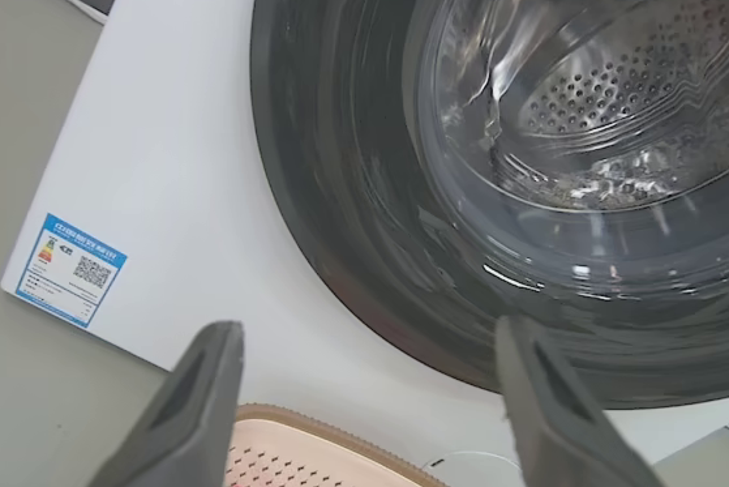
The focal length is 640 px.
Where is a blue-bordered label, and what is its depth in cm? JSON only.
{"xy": [72, 267], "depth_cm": 54.8}
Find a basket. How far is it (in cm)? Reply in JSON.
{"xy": [304, 466], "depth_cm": 54.2}
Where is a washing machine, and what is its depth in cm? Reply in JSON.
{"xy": [651, 68], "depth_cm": 41.9}
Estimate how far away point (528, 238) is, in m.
0.486
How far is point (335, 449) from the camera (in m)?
0.529
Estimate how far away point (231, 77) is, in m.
0.414
